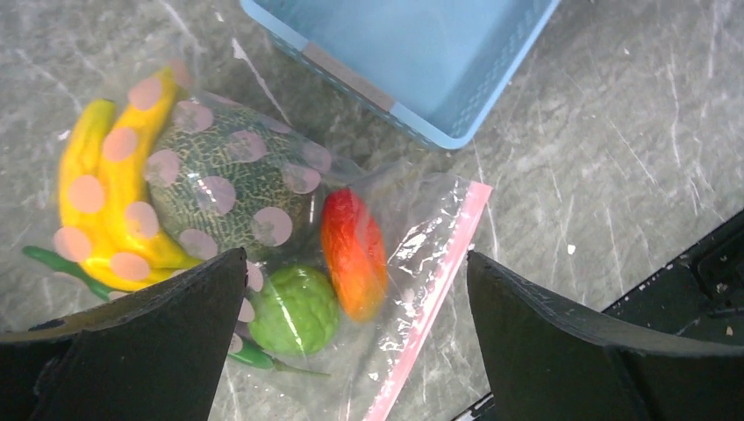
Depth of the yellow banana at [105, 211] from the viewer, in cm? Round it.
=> About 25 cm.
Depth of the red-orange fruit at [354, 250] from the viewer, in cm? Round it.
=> About 30 cm.
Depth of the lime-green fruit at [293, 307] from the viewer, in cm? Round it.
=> About 28 cm.
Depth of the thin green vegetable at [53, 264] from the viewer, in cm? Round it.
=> About 28 cm.
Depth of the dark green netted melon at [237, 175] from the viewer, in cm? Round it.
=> About 25 cm.
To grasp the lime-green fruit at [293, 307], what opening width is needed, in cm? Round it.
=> I'd put it at 7 cm.
